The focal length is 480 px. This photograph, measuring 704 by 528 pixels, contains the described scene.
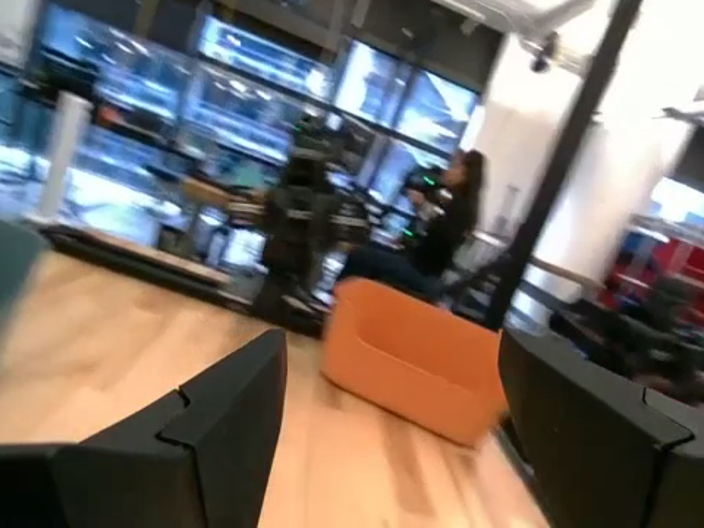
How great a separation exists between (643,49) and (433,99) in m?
1.830

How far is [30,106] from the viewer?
4.279 metres

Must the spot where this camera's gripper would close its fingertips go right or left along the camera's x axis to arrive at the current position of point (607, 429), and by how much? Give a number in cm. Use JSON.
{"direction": "right", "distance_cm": 2.7}

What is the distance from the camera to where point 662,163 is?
4325mm

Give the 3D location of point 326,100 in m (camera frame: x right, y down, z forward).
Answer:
(-0.246, -1.573, 4.577)

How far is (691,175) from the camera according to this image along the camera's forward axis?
4360 mm

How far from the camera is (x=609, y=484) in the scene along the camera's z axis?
6.8 centimetres

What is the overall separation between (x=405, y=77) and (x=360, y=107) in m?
0.535

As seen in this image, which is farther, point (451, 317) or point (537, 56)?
point (537, 56)

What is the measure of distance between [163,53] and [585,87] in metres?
4.412

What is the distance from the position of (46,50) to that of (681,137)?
17.974 ft

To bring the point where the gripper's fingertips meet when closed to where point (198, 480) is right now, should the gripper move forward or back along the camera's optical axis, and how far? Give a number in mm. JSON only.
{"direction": "back", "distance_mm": 50}

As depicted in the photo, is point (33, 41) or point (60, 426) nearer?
point (60, 426)

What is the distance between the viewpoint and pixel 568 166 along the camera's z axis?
0.739 m

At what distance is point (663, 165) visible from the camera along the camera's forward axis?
4.329m

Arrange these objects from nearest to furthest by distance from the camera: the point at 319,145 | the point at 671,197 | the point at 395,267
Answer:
the point at 319,145
the point at 395,267
the point at 671,197

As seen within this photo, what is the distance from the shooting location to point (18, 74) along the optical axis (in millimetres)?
4176

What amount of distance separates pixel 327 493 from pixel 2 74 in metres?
5.240

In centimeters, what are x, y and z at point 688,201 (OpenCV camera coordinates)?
(315.1, -58.4, 441.2)

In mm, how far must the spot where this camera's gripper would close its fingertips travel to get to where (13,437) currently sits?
369

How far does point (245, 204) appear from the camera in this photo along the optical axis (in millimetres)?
598

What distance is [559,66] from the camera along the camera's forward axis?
14.613 feet

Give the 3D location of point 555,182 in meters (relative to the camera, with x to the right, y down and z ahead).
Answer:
(0.319, -0.128, 0.745)

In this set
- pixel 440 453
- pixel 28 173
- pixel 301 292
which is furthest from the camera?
pixel 28 173

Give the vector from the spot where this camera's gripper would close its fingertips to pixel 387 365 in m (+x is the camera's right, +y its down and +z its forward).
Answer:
(0.036, 0.109, 0.490)

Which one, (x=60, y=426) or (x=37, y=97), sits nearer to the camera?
(x=60, y=426)

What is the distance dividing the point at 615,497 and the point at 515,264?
0.744 metres
